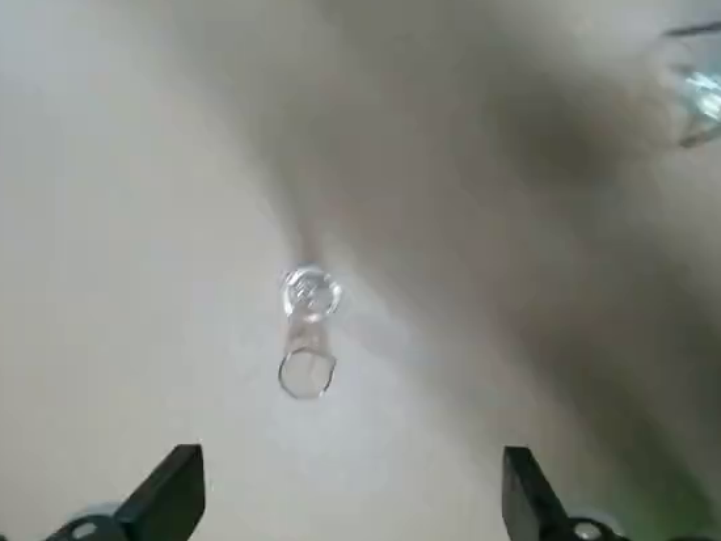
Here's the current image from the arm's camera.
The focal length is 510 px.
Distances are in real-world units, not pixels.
Question: If I drew a straight line from point <233, 290> to point <45, 375>, how long would it be?
Answer: Approximately 20 centimeters.

Question: How far away does point <233, 290> sit from the point where this was shot?
Answer: Approximately 52 centimeters.

Question: Depth to point <45, 375>, please.
Answer: Approximately 51 centimeters.

Question: Is the gap between the camera and point <678, 426> smaller than 110 centimeters? Yes or no?
Answer: Yes.

Question: Depth of point <428, 18> from the viewer?
Answer: Approximately 50 centimeters.

Question: Find the distance between point <488, 132> and the camera.
Answer: Approximately 52 centimeters.

